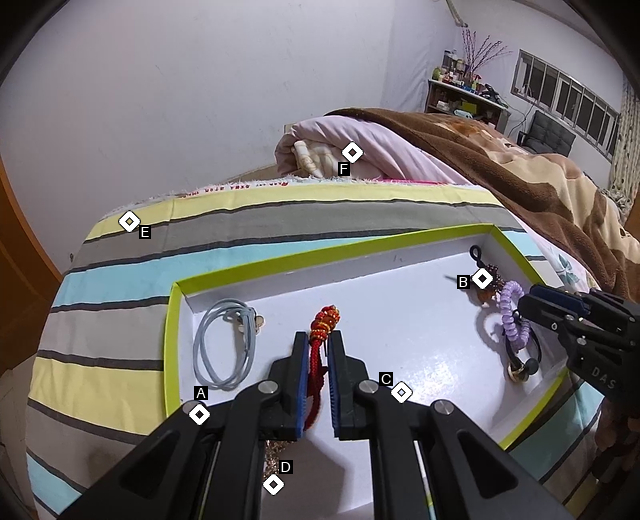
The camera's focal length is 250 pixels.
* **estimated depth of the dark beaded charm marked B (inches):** 6.6
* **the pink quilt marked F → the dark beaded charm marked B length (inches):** 15.7
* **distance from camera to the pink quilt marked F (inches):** 18.3
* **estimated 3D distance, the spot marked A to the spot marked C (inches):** 4.5
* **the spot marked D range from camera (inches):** 3.5
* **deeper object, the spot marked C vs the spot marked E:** spot marked E
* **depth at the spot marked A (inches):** 2.3
